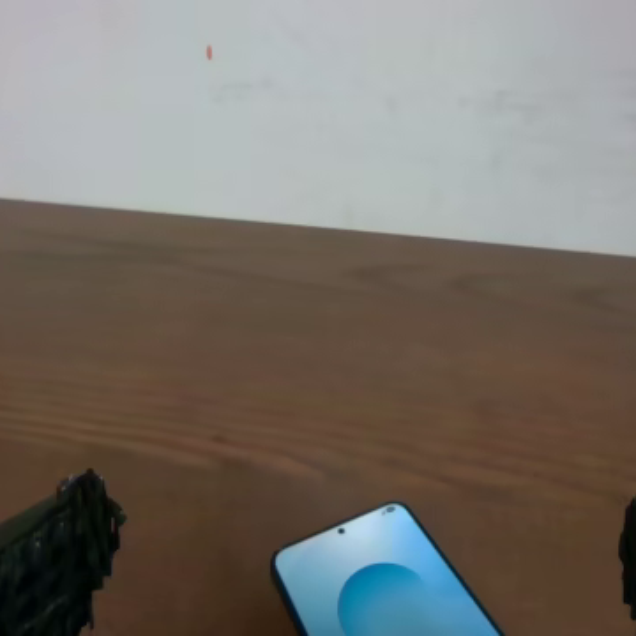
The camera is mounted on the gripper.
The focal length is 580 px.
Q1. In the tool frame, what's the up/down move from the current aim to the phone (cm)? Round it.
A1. down 15

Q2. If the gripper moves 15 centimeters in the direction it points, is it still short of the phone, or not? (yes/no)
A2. no

